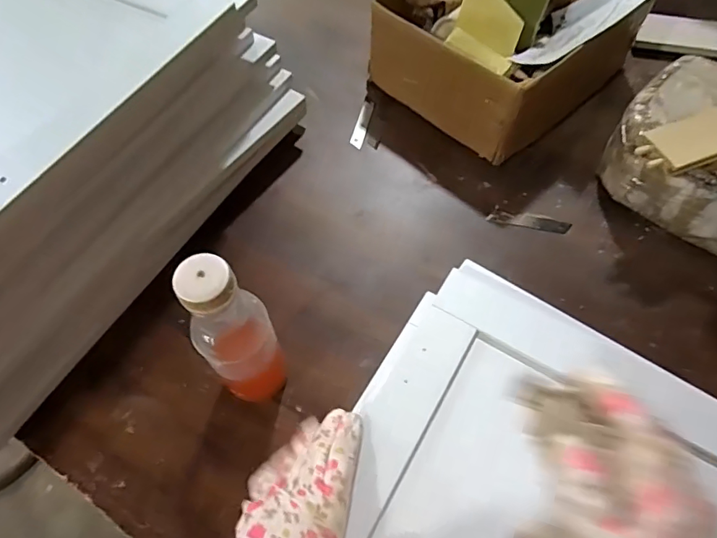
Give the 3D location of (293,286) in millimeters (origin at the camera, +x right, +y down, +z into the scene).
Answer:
(-72, 19, 538)

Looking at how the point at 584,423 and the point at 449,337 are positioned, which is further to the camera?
the point at 449,337

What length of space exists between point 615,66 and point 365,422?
0.629 m

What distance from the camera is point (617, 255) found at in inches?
22.13

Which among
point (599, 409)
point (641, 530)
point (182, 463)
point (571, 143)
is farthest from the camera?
point (571, 143)

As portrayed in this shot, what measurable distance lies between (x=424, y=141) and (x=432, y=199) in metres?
0.098

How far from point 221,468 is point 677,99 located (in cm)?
62.9

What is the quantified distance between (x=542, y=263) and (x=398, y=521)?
34.1cm

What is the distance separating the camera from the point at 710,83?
0.557m

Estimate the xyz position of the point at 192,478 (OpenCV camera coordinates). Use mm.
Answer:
(-157, 198, 458)

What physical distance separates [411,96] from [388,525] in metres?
0.524

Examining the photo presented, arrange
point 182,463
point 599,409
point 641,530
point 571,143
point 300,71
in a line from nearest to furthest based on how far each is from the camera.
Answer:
1. point 641,530
2. point 599,409
3. point 182,463
4. point 571,143
5. point 300,71

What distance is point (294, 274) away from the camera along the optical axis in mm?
548

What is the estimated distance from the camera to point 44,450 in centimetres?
47.2

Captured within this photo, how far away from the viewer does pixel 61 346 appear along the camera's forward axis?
0.490m

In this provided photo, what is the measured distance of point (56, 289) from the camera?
467 mm

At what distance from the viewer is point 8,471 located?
1154 millimetres

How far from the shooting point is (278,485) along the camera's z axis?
34.5 cm

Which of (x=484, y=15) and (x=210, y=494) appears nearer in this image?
(x=210, y=494)

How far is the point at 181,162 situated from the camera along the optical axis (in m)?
0.528

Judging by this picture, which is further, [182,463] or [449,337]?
[182,463]

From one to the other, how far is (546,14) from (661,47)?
6.85 inches

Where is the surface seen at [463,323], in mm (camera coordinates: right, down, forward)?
(90, 47, 416)
